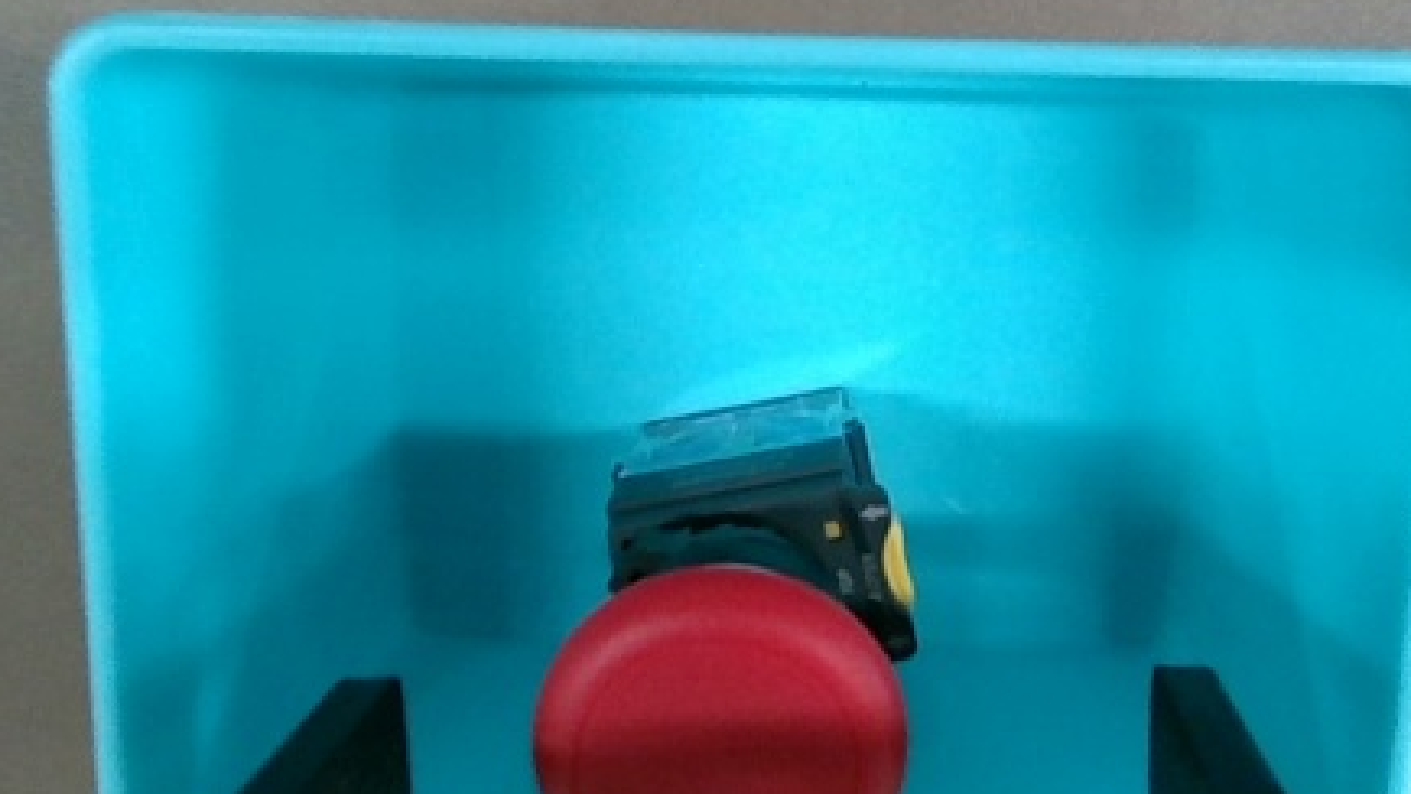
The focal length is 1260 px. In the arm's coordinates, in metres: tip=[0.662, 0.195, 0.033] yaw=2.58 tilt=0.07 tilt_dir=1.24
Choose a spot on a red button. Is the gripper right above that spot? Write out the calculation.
Red button: at (720, 714)
Where the gripper would land: (786, 702)
Offset right in the picture ≈ -0.005 m
Offset up in the picture ≈ 0.018 m
Picture right, in the arm's axes = (cos(yaw), sin(yaw)) = (cos(2.58), sin(2.58)) = (-0.846, 0.533)
Picture up, in the arm's axes = (-sin(yaw), cos(yaw)) = (-0.533, -0.846)
Move = offset right × picture right + offset up × picture up = -0.005 × (-0.846, 0.533) + 0.018 × (-0.533, -0.846) = (-0.005, -0.018) m
Target = tip + move = (0.662, 0.195) + (-0.005, -0.018) = (0.657, 0.177) m
Distance to move = √((-0.005)² + (-0.018)²) = 0.019 m
Lined up (within 0.02 m)? 0.019 < 0.02, so yes
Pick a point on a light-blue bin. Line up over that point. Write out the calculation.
Light-blue bin: at (1126, 294)
Where the gripper would land: (786, 702)
Offset right in the picture ≈ 0.053 m
Offset up in the picture ≈ 0.044 m
Picture right, in the arm's axes = (cos(yaw), sin(yaw)) = (cos(2.58), sin(2.58)) = (-0.846, 0.533)
Picture up, in the arm's axes = (-sin(yaw), cos(yaw)) = (-0.533, -0.846)
Move = offset right × picture right + offset up × picture up = 0.053 × (-0.846, 0.533) + 0.044 × (-0.533, -0.846) = (-0.068, -0.009) m
Target = tip + move = (0.662, 0.195) + (-0.068, -0.009) = (0.594, 0.186) m
Distance to move = √((-0.068)² + (-0.009)²) = 0.069 m
Lined up to begin with (within 0.02 m)? 0.069 ≥ 0.02, so no
